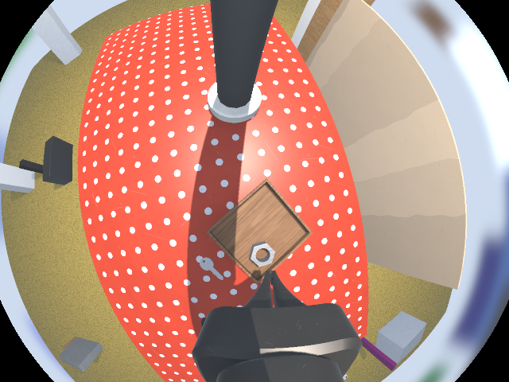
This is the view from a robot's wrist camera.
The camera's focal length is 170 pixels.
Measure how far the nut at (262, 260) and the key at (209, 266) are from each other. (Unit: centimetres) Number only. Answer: 8.0
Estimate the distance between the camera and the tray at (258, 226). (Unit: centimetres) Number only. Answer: 25.3
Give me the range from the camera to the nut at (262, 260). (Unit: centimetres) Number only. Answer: 24.0
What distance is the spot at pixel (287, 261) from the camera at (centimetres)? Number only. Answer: 25.8
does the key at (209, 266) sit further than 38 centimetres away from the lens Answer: no
